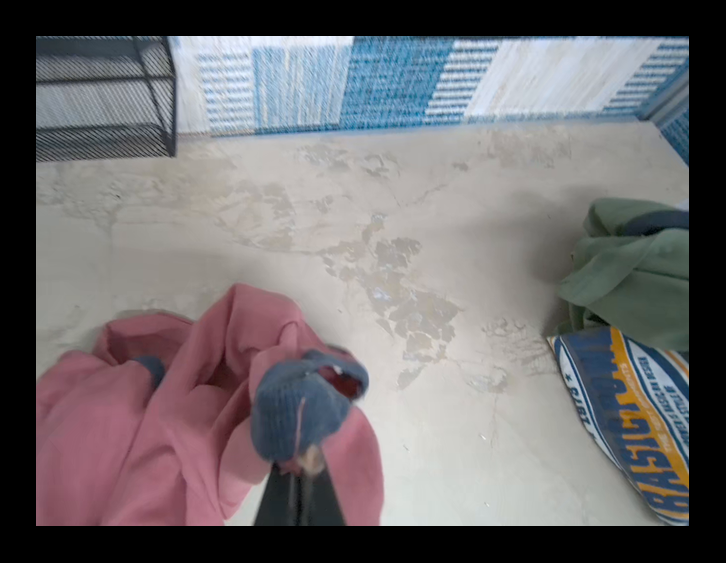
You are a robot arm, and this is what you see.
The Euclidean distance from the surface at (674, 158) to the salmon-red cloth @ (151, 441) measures 80.4 cm.
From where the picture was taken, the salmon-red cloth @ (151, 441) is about 22.6 cm away.
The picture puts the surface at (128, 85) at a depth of 34.0 cm.
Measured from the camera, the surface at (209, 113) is 43.1 cm away.
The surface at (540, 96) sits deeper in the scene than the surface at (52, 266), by 27.6 cm.
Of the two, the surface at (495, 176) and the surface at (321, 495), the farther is the surface at (495, 176).
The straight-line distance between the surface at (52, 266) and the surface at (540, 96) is 73.5 cm.
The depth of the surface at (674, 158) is 62.3 cm.
